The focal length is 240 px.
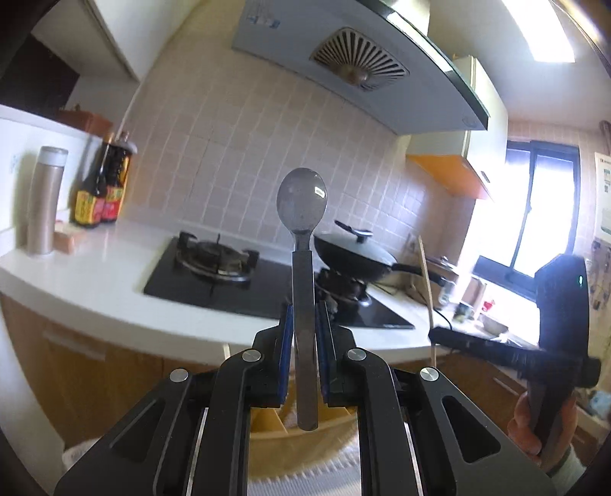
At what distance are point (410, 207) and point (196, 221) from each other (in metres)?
1.060

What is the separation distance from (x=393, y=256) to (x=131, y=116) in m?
1.402

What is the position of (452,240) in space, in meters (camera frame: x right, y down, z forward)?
(0.939, -0.079, 1.285)

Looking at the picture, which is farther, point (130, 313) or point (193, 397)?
point (130, 313)

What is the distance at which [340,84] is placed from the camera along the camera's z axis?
78.7 cm

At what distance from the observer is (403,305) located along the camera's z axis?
0.906m

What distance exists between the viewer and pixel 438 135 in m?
0.890

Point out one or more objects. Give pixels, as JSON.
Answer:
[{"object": "pale ribbed sleeve cuff", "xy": [569, 463]}]

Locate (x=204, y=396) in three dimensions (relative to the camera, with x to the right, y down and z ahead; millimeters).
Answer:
(-36, 51, 66)

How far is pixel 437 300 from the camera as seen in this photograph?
1.033 metres

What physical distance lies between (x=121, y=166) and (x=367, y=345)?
0.846 metres

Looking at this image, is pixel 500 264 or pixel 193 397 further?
pixel 500 264

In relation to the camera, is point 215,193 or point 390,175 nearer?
point 215,193

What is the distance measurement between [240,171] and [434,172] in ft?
3.345

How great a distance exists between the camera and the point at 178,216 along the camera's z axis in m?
0.769

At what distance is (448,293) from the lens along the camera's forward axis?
1.035 m

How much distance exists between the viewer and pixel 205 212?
806 millimetres

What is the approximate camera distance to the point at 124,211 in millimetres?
667
